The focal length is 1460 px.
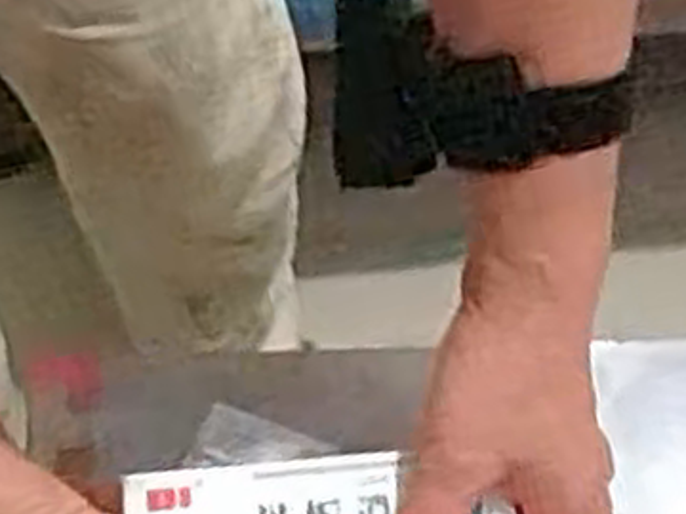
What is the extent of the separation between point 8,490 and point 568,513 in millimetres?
189

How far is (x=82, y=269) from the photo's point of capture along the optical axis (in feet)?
3.46

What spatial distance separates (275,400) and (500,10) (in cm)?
25.6

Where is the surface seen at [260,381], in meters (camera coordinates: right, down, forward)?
(-0.035, 0.053, 0.628)

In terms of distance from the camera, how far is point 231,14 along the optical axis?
733 millimetres

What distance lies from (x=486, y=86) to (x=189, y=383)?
9.73 inches

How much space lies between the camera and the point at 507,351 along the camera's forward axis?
1.522 feet

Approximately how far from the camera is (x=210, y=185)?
77.7 centimetres

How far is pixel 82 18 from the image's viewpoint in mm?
661

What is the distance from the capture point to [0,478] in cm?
46.1

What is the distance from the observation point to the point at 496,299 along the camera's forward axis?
460mm

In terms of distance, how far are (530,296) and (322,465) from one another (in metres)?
0.10

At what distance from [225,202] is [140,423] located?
0.22 metres

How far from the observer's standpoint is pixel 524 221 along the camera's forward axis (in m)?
0.45

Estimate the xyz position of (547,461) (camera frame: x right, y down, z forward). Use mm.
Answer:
(67, 67, 475)

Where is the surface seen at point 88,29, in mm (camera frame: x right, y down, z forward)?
(-113, -102, 666)

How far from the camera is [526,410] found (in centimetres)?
46.8

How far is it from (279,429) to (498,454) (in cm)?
16.2
